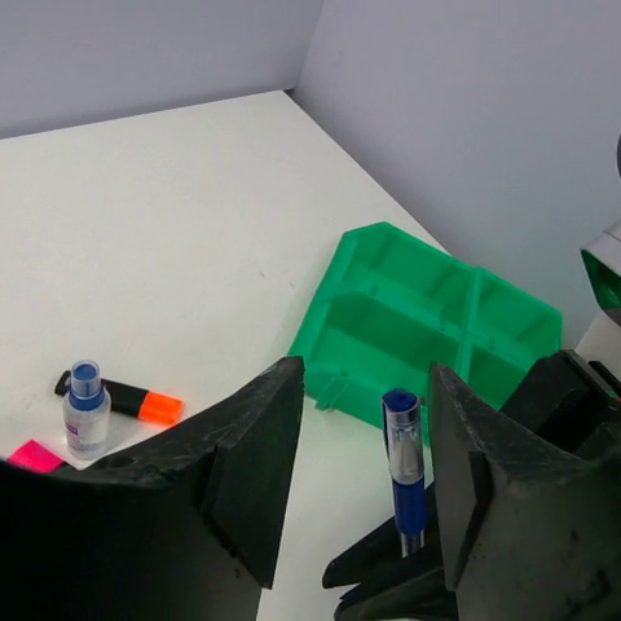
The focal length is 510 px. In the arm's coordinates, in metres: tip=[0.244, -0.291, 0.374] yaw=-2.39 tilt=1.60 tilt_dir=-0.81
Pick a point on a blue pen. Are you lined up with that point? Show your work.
Blue pen: pixel (401, 406)
Where the gripper would land if lowered vertically: (187, 606)
Gap right in the image ≈ 0.009 m
Gap up in the image ≈ -0.012 m, ignoring height (the point only appears above the landing spot because of the viewpoint)
Image right, in the arm's axes = (cos(yaw), sin(yaw)) = (cos(-2.39), sin(-2.39)) = (-0.731, -0.683)
Image up, in the arm's axes = (-sin(yaw), cos(yaw)) = (0.683, -0.731)
Move = gap right × image right + gap up × image up = 0.009 × (-0.731, -0.683) + (-0.012) × (0.683, -0.731) = (-0.015, 0.003) m
New position = tip + move = (0.244, -0.291) + (-0.015, 0.003) = (0.229, -0.288) m
Length of the move = √((-0.015)² + 0.003²) = 0.015 m
Lined up (within 0.02 m)? 0.015 < 0.02, so yes
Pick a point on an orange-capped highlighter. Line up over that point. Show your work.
Orange-capped highlighter: pixel (152, 406)
Where the gripper would land if lowered vertically: (187, 606)
Gap right in the image ≈ -0.072 m
Gap up in the image ≈ 0.150 m
Image right, in the arm's axes = (cos(yaw), sin(yaw)) = (cos(-2.39), sin(-2.39)) = (-0.731, -0.683)
Image up, in the arm's axes = (-sin(yaw), cos(yaw)) = (0.683, -0.731)
Move = gap right × image right + gap up × image up = -0.072 × (-0.731, -0.683) + 0.150 × (0.683, -0.731) = (0.155, -0.060) m
New position = tip + move = (0.244, -0.291) + (0.155, -0.060) = (0.399, -0.351) m
Length of the move = √(0.155² + (-0.060)²) = 0.166 m
Lined up before the move (within 0.02 m)? 0.166 ≥ 0.02, so no
